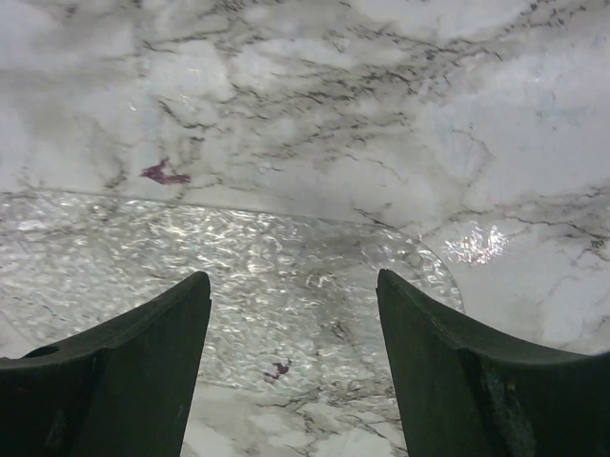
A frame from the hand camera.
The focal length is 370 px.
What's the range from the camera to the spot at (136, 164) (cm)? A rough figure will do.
In camera coordinates, the spot at (136, 164) has a depth of 20 cm.
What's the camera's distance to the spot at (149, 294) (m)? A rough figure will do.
The range from the camera to the spot at (149, 294) is 0.23 m.
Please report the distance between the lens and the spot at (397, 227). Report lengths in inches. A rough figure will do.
The spot at (397, 227) has a depth from the camera of 8 in.
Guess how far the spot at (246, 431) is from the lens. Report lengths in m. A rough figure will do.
Seen from the camera, the spot at (246, 431) lies at a depth of 0.25 m.
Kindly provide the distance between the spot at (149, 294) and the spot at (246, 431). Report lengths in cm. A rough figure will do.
A straight line from the spot at (149, 294) to the spot at (246, 431) would be 11 cm long.
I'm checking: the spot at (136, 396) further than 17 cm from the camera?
No.
